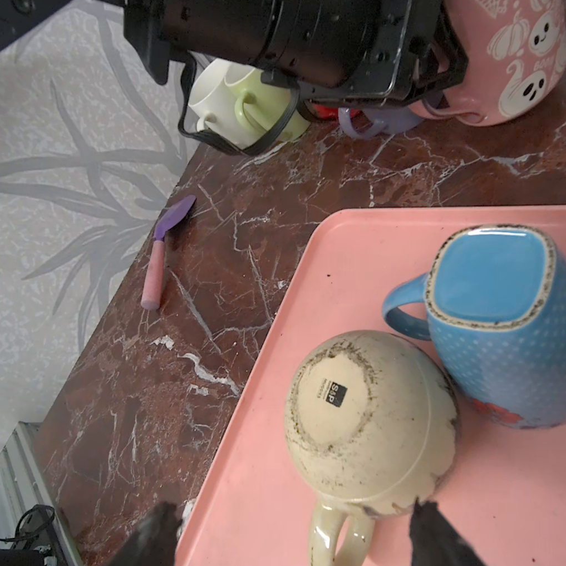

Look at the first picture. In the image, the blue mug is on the right.
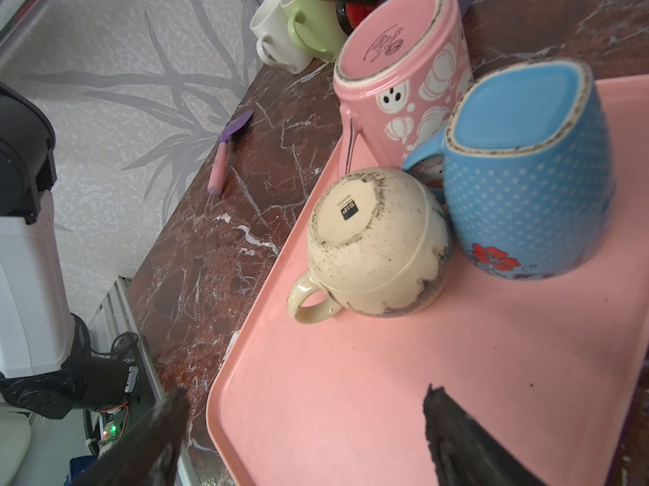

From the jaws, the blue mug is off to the right as seen in the photo.
